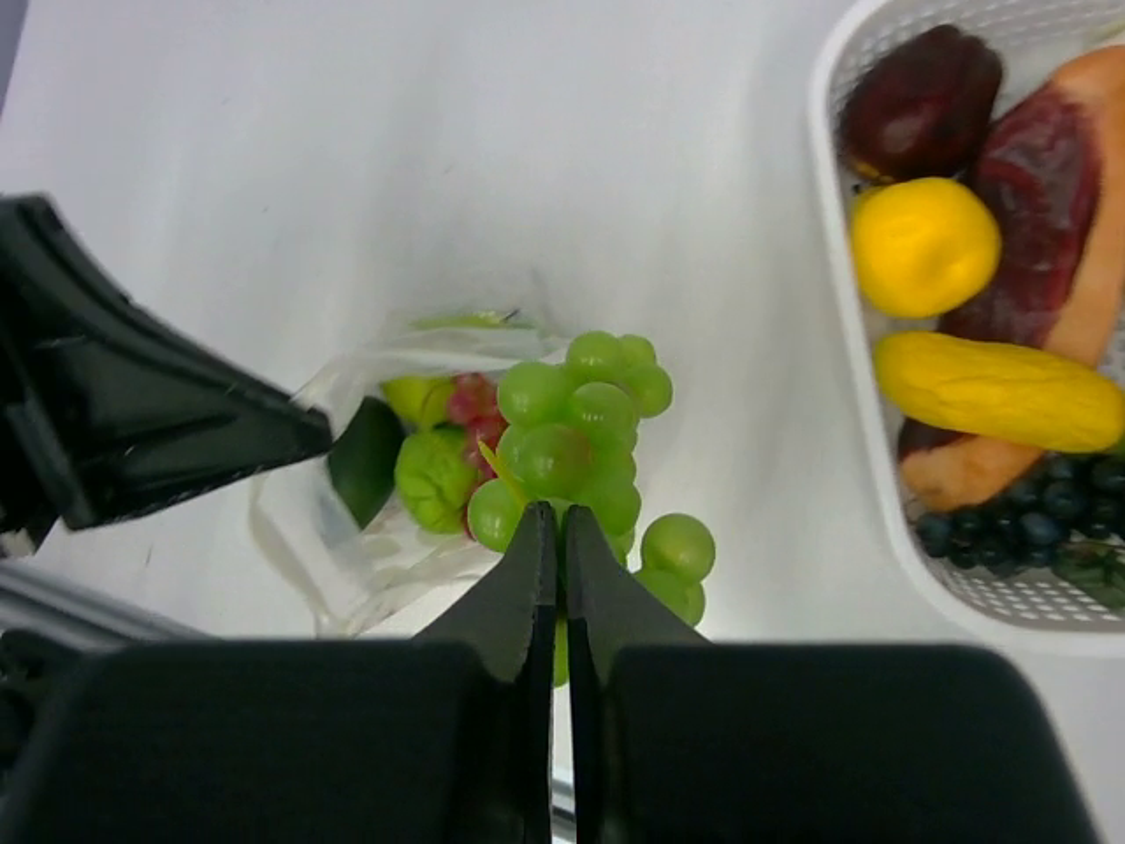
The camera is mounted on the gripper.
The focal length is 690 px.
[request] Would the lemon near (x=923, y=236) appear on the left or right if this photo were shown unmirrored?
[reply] right
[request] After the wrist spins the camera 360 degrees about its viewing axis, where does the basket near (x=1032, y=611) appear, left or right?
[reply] right
